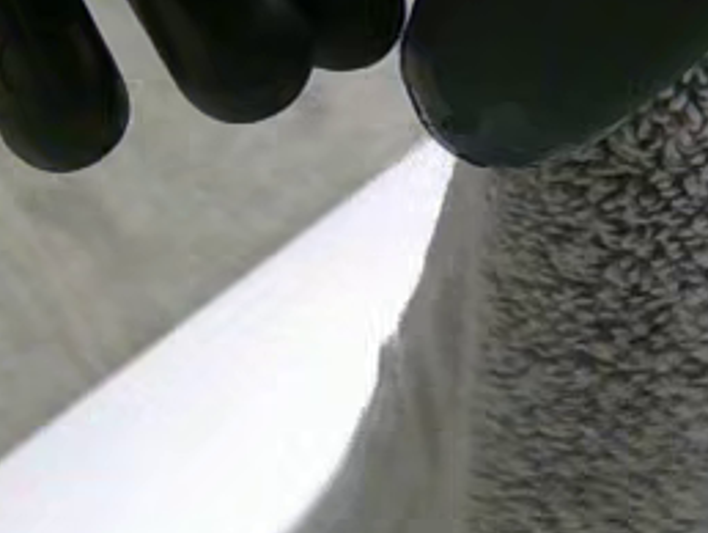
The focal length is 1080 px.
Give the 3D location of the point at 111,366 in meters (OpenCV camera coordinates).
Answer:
(-0.149, 0.060, 0.678)

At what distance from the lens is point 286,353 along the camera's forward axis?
1.936 ft

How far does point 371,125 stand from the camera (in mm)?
770

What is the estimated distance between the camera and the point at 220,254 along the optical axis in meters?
0.71

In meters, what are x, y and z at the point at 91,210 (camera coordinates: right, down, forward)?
(-0.160, -0.035, 0.661)

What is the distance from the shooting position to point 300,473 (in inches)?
18.89

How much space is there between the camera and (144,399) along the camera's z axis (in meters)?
0.62

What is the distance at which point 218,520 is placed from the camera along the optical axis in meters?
0.48

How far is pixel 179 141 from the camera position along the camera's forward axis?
68.8 centimetres

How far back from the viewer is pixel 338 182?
758 mm

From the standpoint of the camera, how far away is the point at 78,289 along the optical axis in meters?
0.66
